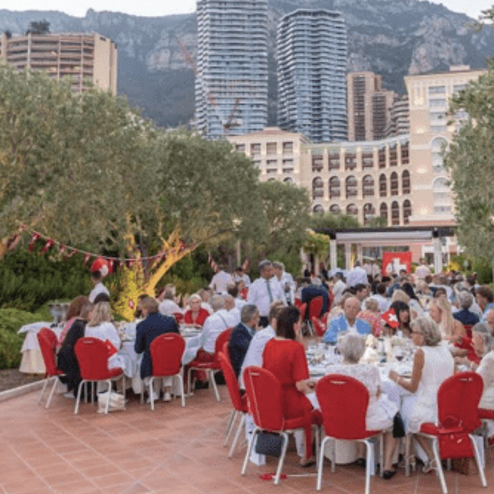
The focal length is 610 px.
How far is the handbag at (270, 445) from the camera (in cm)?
467.6
